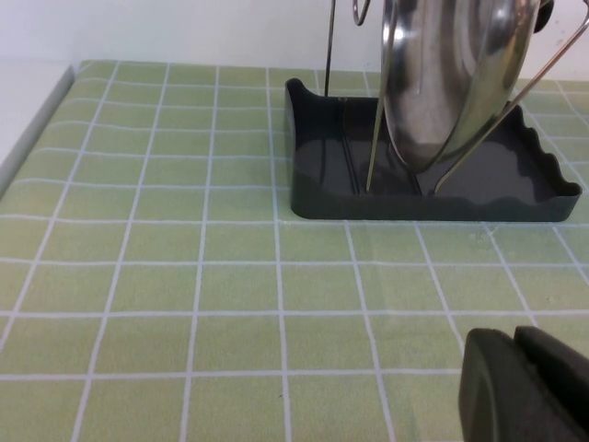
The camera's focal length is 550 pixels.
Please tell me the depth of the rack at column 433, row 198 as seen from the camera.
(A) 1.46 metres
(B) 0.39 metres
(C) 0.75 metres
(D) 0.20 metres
(B) 0.39 metres
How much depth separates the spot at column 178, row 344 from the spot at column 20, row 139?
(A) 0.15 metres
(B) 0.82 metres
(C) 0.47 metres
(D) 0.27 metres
(A) 0.15 metres
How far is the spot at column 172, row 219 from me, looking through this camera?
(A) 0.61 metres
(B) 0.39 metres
(B) 0.39 metres
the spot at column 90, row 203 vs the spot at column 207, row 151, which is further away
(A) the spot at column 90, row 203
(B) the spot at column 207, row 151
(B) the spot at column 207, row 151
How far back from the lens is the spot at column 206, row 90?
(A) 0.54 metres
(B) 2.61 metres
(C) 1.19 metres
(A) 0.54 metres
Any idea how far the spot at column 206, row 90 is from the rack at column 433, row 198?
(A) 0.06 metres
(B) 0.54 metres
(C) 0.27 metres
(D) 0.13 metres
(C) 0.27 metres
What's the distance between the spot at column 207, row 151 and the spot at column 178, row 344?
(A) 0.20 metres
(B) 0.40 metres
(A) 0.20 metres
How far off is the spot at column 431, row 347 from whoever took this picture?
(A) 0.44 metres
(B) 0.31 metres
(B) 0.31 metres
